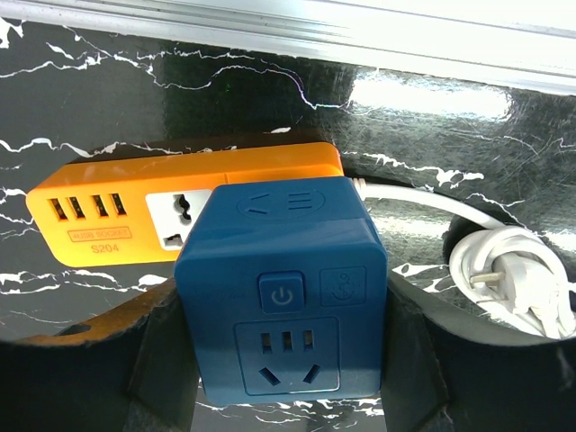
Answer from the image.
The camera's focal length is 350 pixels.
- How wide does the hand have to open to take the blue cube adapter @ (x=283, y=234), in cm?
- Close to 6 cm.
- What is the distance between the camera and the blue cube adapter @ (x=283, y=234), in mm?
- Looks like 102 mm.
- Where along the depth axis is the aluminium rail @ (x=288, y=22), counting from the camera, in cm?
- Somewhere near 16 cm.
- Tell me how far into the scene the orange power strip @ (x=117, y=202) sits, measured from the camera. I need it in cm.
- The depth is 17 cm.
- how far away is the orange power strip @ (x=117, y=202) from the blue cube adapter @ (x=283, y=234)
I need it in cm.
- Close to 11 cm.
